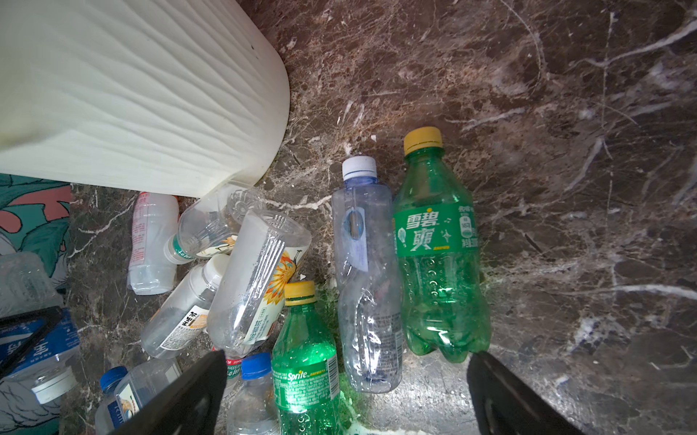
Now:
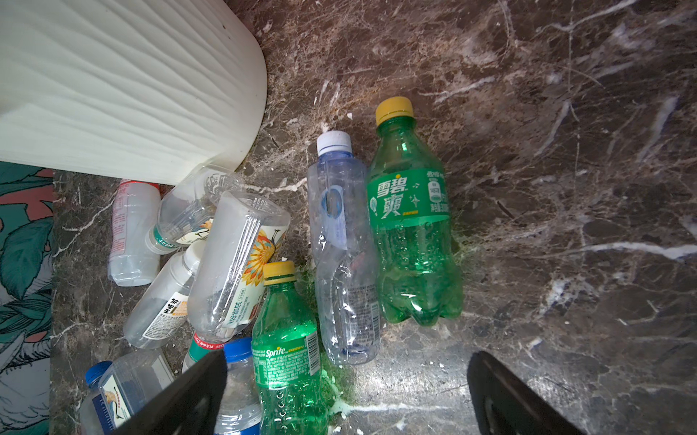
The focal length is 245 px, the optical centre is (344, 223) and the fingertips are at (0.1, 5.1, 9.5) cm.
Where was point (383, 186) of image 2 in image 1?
[413, 218]
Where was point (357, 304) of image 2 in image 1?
[381, 333]
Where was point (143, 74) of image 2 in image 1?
[176, 97]
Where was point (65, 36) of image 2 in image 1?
[105, 63]
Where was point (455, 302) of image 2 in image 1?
[483, 337]
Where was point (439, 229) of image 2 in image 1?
[464, 258]
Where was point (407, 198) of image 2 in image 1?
[438, 233]
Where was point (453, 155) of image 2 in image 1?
[479, 184]
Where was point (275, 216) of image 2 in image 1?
[298, 237]
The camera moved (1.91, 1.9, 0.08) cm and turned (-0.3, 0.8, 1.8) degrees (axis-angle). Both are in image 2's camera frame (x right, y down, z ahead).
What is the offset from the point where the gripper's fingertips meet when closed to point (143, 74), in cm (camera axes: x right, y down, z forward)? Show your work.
Match in image 1: (176, 97)
Lens distortion: small
Corrected for the turn = (176, 97) rotated by (0.3, -0.8, -1.8) degrees = (166, 100)
Shift in y = 100 - 74 = 26 px
Pixels from centre = 100 - 223 = -123 px
Depth = (focal length * move down - pixels from centre * move ahead) / shift = (245 * 1.9 - (-123) * 0.08) / 26 = (465.5 - (-9.84)) / 26 = 475.34 / 26 = 18.3 cm
Right of the camera: about -15.1 cm
Down from the camera: about -10.5 cm
From the fingertips = (right, down, depth) - fingertips = (-15.1, -10.5, 18.3) - (0.1, 5.1, 9.5) = (-15.2, -15.6, 8.8) cm
If I closed now, would that point be between the fingertips? no
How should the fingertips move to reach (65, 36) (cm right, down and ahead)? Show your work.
Match in image 1: (105, 63)
Lens distortion: small
Corrected for the turn = (105, 63) rotated by (0.3, -0.8, -1.8) degrees = (92, 67)
Shift in y = 67 - 36 = 31 px
Pixels from centre = 67 - 223 = -156 px
Depth = (focal length * move down - pixels from centre * move ahead) / shift = (245 * 1.9 - (-156) * 0.08) / 31 = (465.5 - (-12.48)) / 31 = 477.98 / 31 = 15.4 cm
Right of the camera: about -17.6 cm
Down from the camera: about -11.0 cm
From the fingertips = (right, down, depth) - fingertips = (-17.6, -11.0, 15.4) - (0.1, 5.1, 9.5) = (-17.7, -16.1, 5.9) cm
If I closed now, would that point be between the fingertips? no
